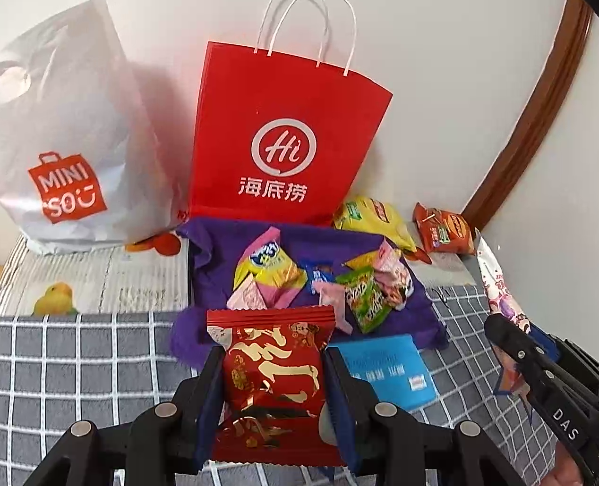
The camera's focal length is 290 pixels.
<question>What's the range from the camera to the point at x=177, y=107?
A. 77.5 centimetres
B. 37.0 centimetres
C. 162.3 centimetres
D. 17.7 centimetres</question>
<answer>B</answer>
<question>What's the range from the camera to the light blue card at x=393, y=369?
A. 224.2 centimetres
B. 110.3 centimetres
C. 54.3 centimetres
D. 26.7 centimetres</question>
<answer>D</answer>
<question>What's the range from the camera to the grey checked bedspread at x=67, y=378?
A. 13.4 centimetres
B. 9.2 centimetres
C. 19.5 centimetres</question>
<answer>C</answer>
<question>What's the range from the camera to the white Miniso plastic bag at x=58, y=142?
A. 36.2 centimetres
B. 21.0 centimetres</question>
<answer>B</answer>
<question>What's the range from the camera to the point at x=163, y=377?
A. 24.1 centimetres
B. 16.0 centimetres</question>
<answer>A</answer>
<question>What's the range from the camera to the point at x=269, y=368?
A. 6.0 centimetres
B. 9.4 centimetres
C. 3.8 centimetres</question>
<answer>B</answer>
